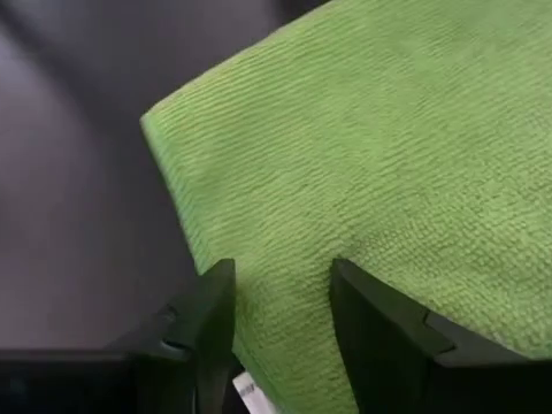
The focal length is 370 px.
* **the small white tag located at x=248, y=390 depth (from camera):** 108 millimeters.
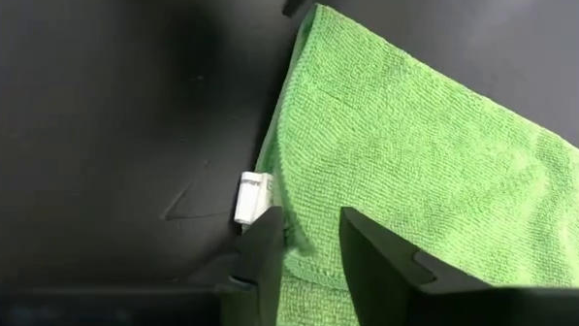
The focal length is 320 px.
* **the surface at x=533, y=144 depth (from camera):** 211 millimeters.
